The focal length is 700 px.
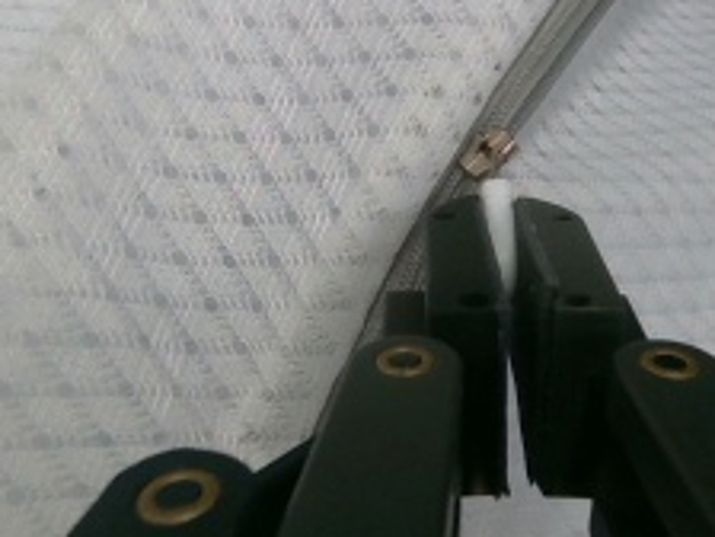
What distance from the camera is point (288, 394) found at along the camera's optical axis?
13.5 centimetres

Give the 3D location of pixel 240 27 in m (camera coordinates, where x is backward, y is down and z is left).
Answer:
(-0.162, -0.055, 0.026)

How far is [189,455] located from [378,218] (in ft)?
0.292

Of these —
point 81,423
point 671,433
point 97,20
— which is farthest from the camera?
point 97,20

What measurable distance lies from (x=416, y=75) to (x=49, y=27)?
0.257 feet

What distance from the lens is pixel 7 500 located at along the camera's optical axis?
0.119 meters

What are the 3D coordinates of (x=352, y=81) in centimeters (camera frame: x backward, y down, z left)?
(-15.9, -4.2, 0.1)

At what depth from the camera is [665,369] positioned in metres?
0.073

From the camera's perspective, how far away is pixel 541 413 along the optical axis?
83 millimetres

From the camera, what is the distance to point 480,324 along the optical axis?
0.273ft

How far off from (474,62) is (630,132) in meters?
0.049

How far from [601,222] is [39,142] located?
4.79 inches

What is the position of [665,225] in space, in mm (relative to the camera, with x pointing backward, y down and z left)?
(-163, -11, -76)

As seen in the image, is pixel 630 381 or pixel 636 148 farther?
pixel 636 148

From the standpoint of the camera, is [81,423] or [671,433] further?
[81,423]

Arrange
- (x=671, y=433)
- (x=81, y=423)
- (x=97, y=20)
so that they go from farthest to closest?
1. (x=97, y=20)
2. (x=81, y=423)
3. (x=671, y=433)

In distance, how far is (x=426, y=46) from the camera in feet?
0.525

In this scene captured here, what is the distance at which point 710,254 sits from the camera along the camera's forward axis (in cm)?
16.1

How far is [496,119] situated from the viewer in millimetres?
159

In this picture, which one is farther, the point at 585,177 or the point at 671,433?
the point at 585,177

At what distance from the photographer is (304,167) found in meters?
0.152

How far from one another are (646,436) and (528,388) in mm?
25
